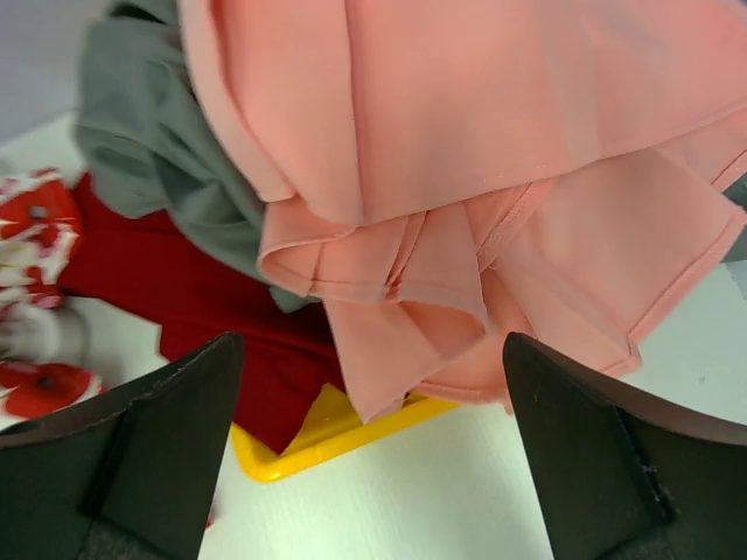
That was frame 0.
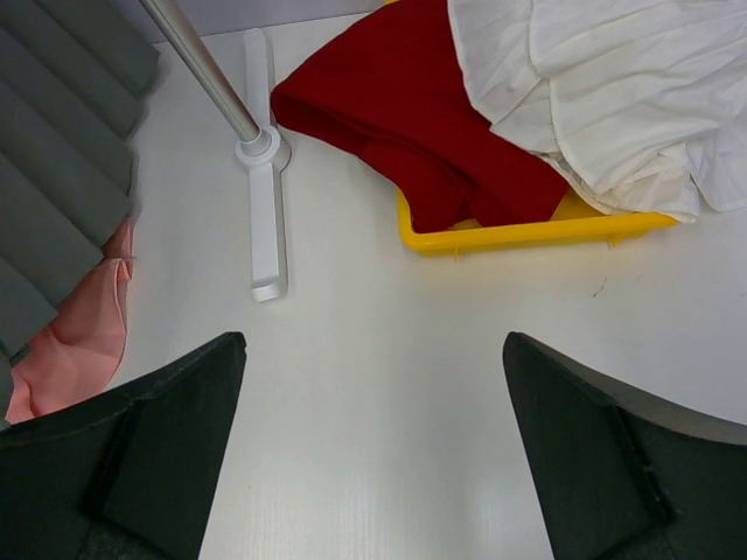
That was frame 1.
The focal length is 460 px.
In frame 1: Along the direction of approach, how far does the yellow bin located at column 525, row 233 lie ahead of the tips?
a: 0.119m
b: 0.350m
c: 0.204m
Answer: c: 0.204m
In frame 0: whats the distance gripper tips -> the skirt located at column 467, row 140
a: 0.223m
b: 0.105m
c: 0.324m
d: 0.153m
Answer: b: 0.105m
